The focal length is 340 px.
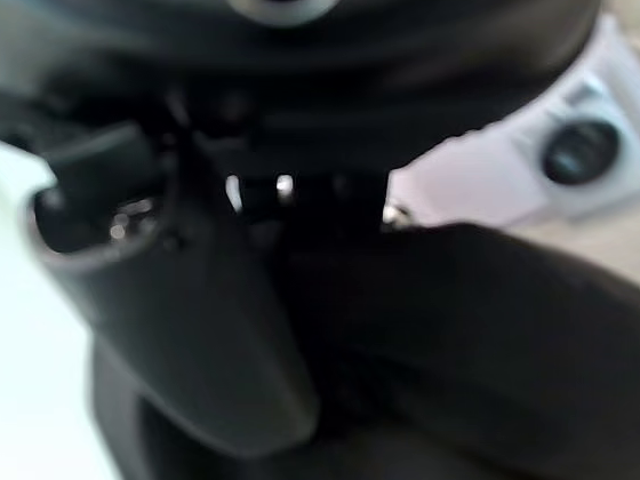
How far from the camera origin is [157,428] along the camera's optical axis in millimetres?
84

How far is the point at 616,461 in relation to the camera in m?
0.09

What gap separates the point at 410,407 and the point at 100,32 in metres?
0.10

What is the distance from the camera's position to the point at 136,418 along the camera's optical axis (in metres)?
0.08

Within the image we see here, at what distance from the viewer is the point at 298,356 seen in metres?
0.08

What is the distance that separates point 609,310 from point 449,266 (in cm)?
4.9

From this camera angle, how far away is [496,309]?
96 mm

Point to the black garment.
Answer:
(481, 346)

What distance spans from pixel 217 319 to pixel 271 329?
0.01m

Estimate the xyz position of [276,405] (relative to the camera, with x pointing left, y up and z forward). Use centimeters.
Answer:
(1.0, -3.8, 7.8)

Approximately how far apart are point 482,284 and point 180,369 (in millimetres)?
80

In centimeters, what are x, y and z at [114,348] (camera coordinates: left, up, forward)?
(3.9, -2.0, 6.3)

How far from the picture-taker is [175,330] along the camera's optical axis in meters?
0.06

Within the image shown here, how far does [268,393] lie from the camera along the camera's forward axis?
0.249ft

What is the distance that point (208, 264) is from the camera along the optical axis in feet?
0.20

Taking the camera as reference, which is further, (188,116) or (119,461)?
(119,461)

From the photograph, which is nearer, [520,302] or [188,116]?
[188,116]

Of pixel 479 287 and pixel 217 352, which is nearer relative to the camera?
pixel 217 352
